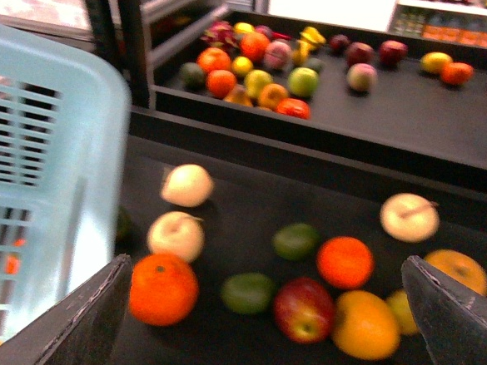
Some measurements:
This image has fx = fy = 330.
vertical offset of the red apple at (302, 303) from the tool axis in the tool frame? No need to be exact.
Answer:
Shift 27 cm down.
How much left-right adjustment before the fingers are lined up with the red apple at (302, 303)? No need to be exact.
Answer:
Probably 8 cm right.
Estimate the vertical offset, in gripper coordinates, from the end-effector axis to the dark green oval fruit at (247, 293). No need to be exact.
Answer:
Move 28 cm down.
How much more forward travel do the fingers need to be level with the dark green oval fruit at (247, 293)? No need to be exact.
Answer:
The dark green oval fruit at (247, 293): 25 cm.
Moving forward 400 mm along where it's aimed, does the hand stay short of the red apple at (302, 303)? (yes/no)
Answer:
No.
